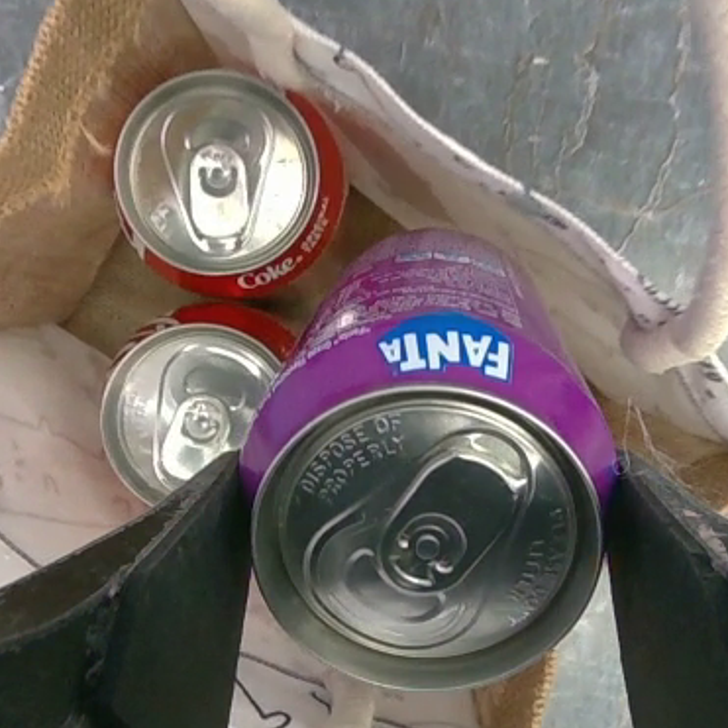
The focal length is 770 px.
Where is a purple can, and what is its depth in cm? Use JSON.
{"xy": [428, 454], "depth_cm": 11.2}
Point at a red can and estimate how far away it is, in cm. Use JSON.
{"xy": [228, 165], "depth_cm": 20.1}
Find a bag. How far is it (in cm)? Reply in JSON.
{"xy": [10, 250], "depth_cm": 20.4}
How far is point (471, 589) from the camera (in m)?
0.119
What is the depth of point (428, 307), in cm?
12.5
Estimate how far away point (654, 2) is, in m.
0.322
